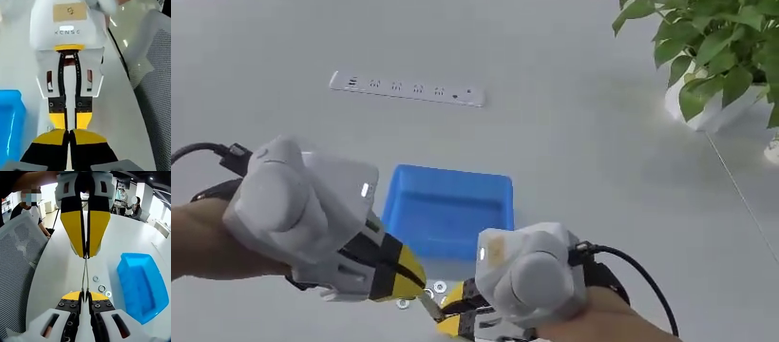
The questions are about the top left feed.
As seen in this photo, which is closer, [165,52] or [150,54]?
[165,52]

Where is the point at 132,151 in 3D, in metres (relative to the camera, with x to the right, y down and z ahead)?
(0.084, 0.117, 0.211)

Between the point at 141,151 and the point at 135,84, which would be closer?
the point at 141,151

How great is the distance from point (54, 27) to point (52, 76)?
0.272 ft

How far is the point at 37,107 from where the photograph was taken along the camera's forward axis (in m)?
0.27

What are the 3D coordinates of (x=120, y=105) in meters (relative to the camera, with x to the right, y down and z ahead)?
(0.072, 0.041, 0.271)

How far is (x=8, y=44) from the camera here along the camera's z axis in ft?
1.34

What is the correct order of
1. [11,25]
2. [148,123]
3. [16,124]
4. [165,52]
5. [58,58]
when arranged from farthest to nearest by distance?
[11,25], [148,123], [165,52], [16,124], [58,58]

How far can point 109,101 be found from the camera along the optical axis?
0.28 metres

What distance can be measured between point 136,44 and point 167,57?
0.340 feet

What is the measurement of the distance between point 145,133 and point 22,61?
356 millimetres

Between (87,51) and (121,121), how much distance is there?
0.16 metres

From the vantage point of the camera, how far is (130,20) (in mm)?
2228

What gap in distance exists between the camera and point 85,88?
17.0cm

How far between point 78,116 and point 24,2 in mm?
962

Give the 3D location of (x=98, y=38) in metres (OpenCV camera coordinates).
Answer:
(0.010, -0.036, 0.100)

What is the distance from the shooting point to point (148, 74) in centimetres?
30.1

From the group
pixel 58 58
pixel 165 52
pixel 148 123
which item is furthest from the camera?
pixel 148 123

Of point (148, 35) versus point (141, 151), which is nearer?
point (141, 151)

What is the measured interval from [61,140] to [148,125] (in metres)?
0.24

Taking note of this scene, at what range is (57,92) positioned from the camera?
0.17 meters

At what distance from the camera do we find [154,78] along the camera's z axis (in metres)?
0.28

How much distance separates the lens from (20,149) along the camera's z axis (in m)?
0.20
